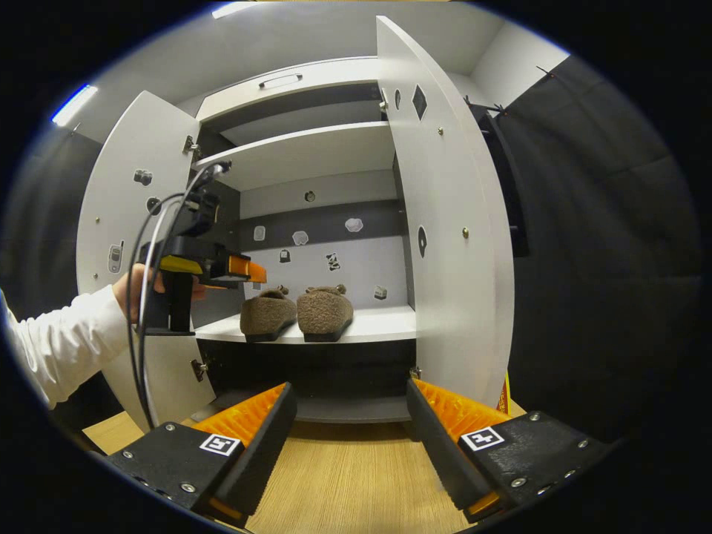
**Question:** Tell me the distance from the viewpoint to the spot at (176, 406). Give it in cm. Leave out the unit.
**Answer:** 29.4

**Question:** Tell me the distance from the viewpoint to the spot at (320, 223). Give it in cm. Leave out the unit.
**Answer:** 68.5

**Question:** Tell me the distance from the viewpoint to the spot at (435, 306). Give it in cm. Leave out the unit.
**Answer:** 25.2

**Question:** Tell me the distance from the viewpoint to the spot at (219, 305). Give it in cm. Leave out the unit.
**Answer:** 55.0

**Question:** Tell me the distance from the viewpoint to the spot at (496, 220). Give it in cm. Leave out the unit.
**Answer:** 11.9

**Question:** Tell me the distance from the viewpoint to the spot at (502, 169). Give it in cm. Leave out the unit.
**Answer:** 75.7

